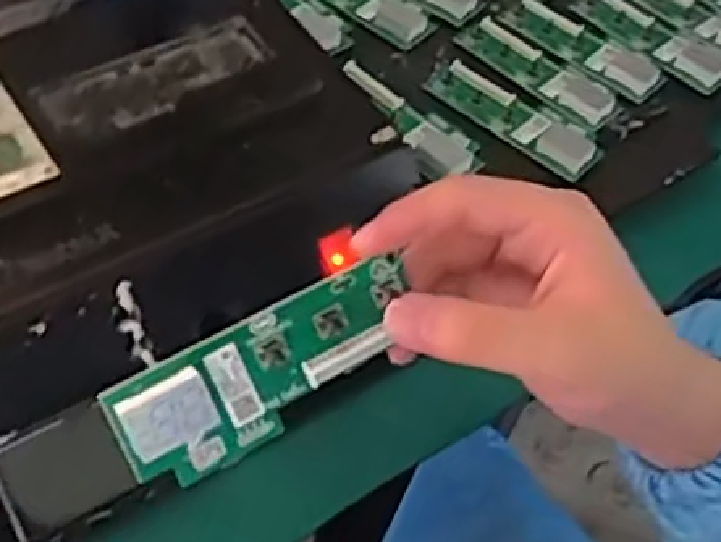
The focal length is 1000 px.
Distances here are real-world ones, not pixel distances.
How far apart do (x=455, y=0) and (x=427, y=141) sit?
0.119 metres

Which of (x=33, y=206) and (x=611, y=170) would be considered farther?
(x=611, y=170)

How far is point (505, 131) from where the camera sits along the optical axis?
53.5 cm

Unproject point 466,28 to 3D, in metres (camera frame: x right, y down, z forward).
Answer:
(0.062, -0.142, 0.586)

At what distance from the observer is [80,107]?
42.2 cm

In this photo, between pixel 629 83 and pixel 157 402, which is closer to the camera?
pixel 157 402

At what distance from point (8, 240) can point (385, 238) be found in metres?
0.156

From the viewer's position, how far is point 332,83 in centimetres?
44.5

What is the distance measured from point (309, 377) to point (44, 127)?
17.8cm

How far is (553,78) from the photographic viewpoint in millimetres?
561

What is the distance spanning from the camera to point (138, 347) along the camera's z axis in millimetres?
394

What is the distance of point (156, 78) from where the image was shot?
439mm

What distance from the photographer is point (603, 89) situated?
55.9 cm

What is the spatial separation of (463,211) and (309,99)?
0.145 metres

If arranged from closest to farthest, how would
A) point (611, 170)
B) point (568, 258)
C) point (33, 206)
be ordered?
point (568, 258), point (33, 206), point (611, 170)

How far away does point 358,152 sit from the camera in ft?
1.434

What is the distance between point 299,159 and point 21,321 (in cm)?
13.4

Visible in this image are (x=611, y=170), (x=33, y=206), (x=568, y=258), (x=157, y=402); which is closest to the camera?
(x=157, y=402)

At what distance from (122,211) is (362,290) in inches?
5.38

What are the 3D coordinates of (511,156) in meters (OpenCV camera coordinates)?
(0.079, -0.061, 0.526)

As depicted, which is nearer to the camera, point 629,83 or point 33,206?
point 33,206

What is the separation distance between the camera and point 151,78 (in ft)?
1.438

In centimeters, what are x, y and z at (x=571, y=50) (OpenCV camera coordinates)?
(12.2, -12.7, 57.7)
